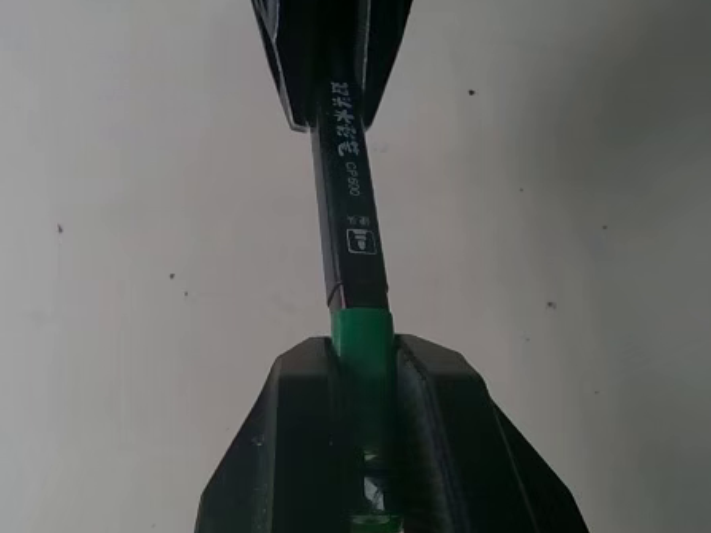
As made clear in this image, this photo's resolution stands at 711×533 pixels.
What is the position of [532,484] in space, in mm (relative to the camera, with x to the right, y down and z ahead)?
(18, 23, 66)

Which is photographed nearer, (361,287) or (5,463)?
(361,287)

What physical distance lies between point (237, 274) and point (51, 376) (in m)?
0.052

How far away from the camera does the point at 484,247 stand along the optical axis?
0.511 ft

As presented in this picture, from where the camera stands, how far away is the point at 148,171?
186 mm

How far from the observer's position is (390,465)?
8.5 cm

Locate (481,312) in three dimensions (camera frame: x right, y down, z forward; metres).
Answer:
(0.028, 0.011, 0.145)

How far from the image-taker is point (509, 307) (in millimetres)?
146

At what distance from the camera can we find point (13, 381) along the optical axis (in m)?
0.147

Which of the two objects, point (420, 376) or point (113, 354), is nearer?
point (420, 376)

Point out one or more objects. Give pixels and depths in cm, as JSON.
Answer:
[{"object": "green cap", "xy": [361, 341], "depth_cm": 9.0}]

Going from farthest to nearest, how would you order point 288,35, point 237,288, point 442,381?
point 237,288, point 288,35, point 442,381

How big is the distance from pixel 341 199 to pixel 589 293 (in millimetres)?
72

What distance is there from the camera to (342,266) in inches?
3.79

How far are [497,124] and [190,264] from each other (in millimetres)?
92

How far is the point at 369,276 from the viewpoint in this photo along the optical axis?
96 mm

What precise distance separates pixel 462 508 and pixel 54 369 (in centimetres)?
12.0

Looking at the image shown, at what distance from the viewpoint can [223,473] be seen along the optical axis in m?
0.066
